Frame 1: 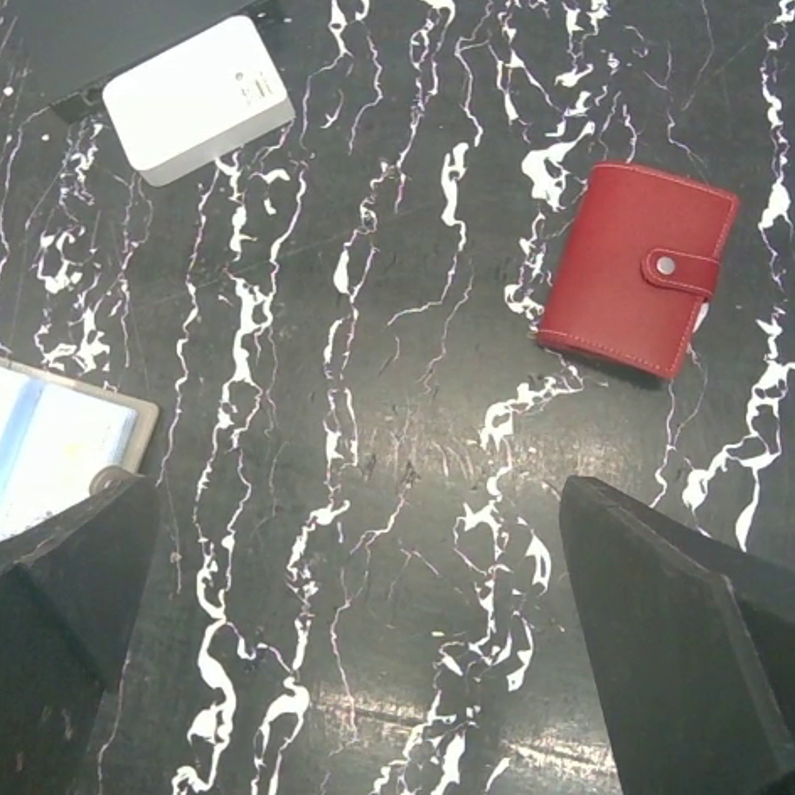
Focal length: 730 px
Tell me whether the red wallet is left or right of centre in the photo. right
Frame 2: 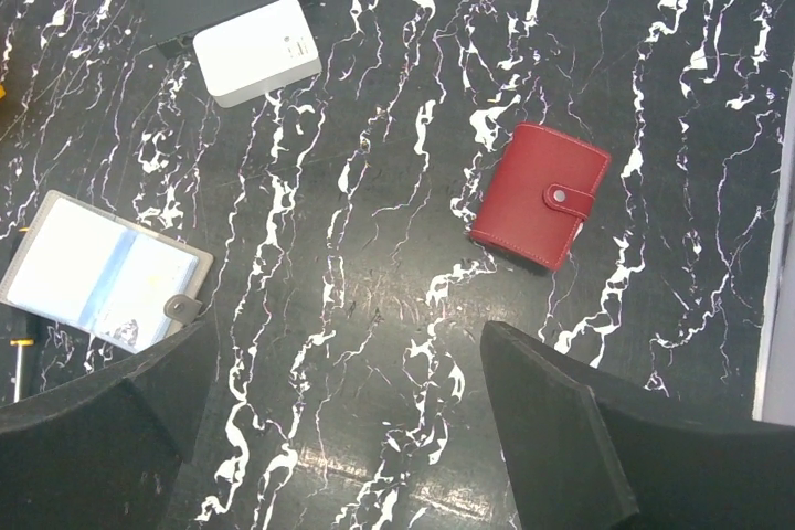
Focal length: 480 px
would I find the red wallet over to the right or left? right
